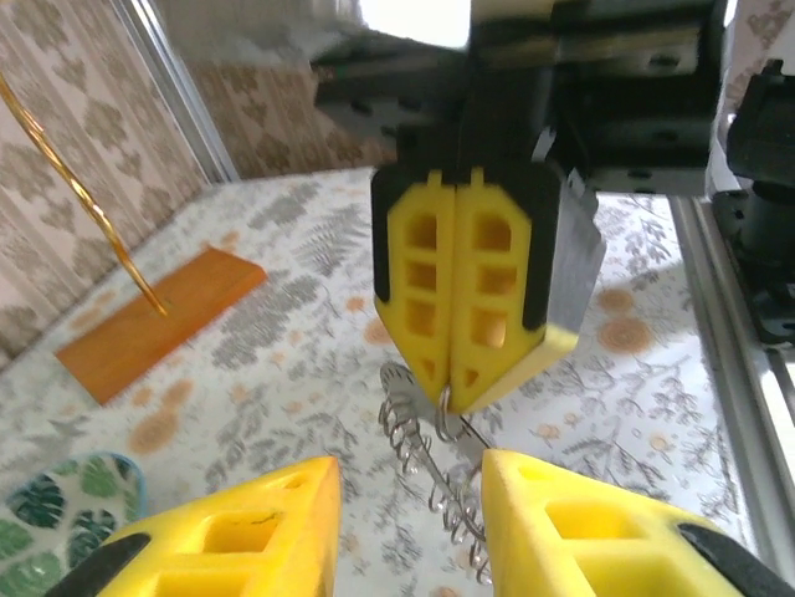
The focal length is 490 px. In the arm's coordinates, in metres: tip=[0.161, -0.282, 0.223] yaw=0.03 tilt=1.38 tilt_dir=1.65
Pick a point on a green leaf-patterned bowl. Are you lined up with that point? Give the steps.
Green leaf-patterned bowl: at (59, 516)
Going straight down, the gripper lands: below the image
Error right in the image ≈ -0.296 m
Error up in the image ≈ 0.122 m
Image right, in the arm's axes = (cos(yaw), sin(yaw)) = (cos(0.03), sin(0.03)) = (1.000, 0.030)
Image up, in the arm's axes = (-sin(yaw), cos(yaw)) = (-0.030, 1.000)
Move = error right × image right + error up × image up = -0.296 × (1.000, 0.030) + 0.122 × (-0.030, 1.000) = (-0.300, 0.113) m
New position = tip + move = (0.161, -0.282) + (-0.300, 0.113) = (-0.139, -0.169) m
Length of the move = √((-0.300)² + 0.113²) = 0.321 m
Lined up (within 0.02 m)? 0.321 ≥ 0.02, so no
